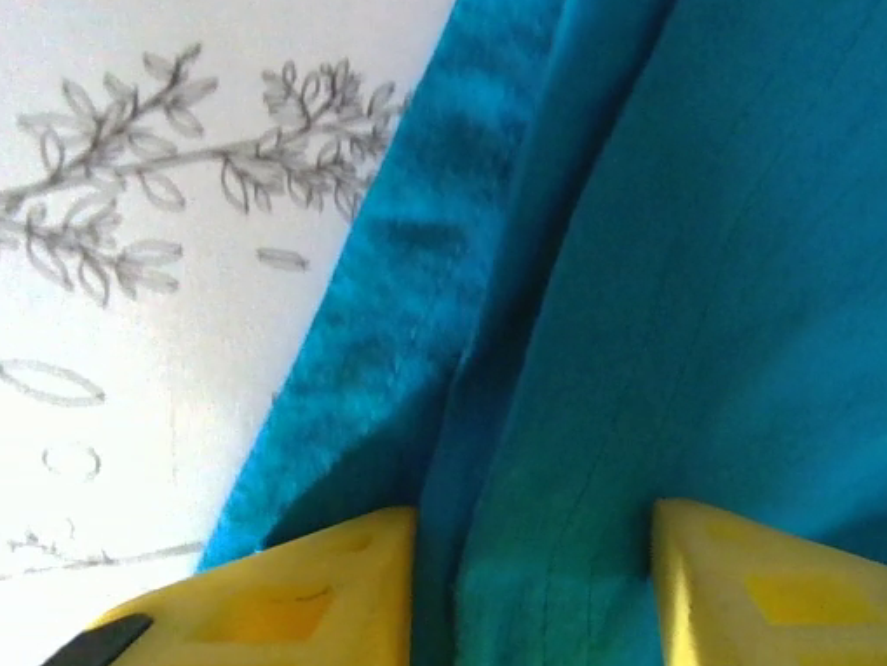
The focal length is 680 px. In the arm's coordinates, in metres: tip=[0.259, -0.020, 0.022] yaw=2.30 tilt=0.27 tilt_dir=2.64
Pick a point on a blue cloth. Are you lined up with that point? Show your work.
Blue cloth: pixel (717, 231)
Where the gripper would land: (540, 537)
Gap right in the image ~ 0.024 m
Gap up in the image ~ 0.042 m
Image right, in the arm's axes = (cos(yaw), sin(yaw)) = (cos(2.30), sin(2.30)) = (-0.666, 0.746)
Image up, in the arm's axes = (-sin(yaw), cos(yaw)) = (-0.746, -0.666)
Move = gap right * image right + gap up * image up = 0.024 * (-0.666, 0.746) + 0.042 * (-0.746, -0.666) = (-0.047, -0.010) m
New position = tip + move = (0.259, -0.020) + (-0.047, -0.010) = (0.212, -0.030) m
Length of the move = sqrt((-0.047)**2 + (-0.010)**2) = 0.048 m
Lined up (within 0.02 m)? 0.048 >= 0.02, so no
